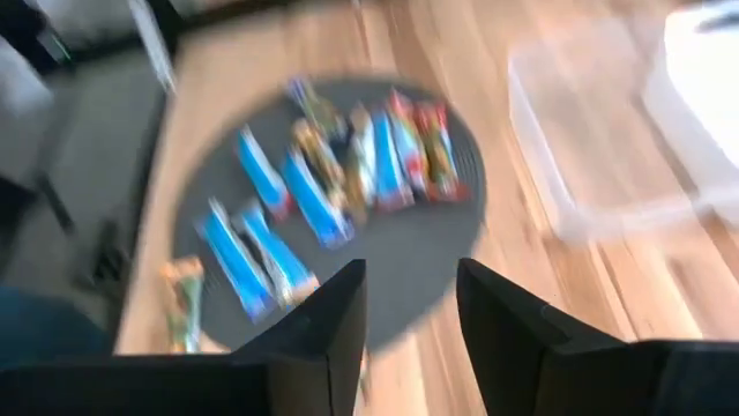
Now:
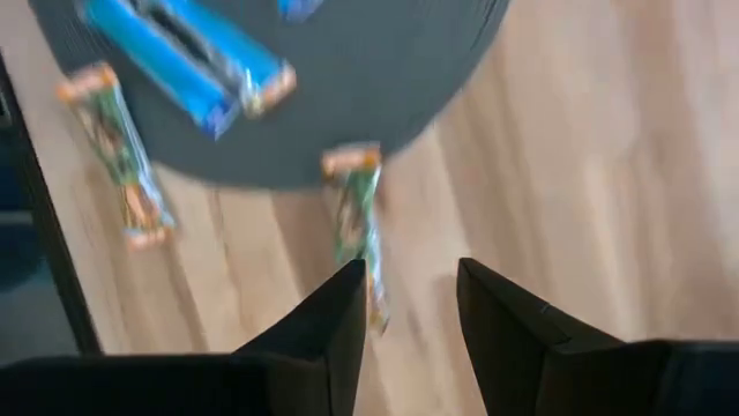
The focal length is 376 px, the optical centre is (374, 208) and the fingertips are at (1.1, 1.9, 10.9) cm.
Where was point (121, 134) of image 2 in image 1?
[190, 309]
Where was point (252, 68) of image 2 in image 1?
[289, 271]
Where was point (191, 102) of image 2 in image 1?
[245, 295]
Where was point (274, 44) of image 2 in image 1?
[308, 260]
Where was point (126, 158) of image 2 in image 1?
[184, 325]
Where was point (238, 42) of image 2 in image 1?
[285, 255]
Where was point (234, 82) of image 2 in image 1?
[276, 281]
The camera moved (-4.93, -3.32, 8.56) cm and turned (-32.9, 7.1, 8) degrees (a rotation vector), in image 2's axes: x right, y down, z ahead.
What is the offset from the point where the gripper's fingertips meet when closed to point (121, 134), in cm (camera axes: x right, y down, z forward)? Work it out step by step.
In image 1: (190, 309)
Lens distortion: small, but the parallax is too slight for a reliable depth
Estimated depth ≈ 27.1 cm
Right of the camera ≈ -18.5 cm
Down from the camera ≈ -5.4 cm
From the fingertips = (right, down, depth) - fingertips = (-18.5, -5.4, 27.1) - (1.1, 1.9, 10.9) = (-19.6, -7.3, 16.2) cm
Between the fingers? no
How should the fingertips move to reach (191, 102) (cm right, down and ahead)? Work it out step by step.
In image 1: (245, 295)
Lens distortion: small, but the parallax is too slight for a reliable depth
Estimated depth ≈ 26.5 cm
Right of the camera ≈ -13.1 cm
Down from the camera ≈ -7.6 cm
From the fingertips = (right, down, depth) - fingertips = (-13.1, -7.6, 26.5) - (1.1, 1.9, 10.9) = (-14.2, -9.5, 15.6) cm
Between the fingers? no
